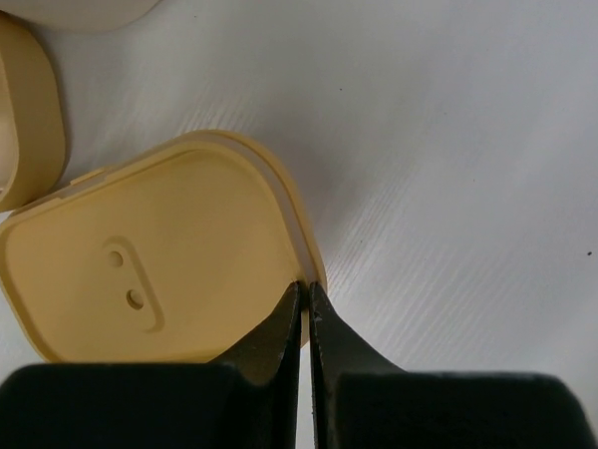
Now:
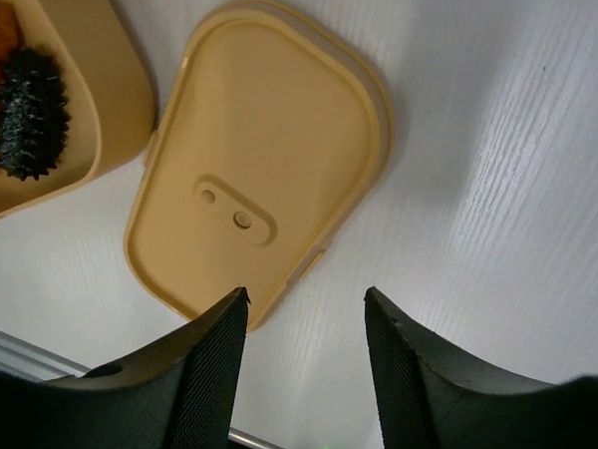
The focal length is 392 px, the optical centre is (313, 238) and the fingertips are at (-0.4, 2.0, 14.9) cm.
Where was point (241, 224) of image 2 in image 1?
[134, 301]
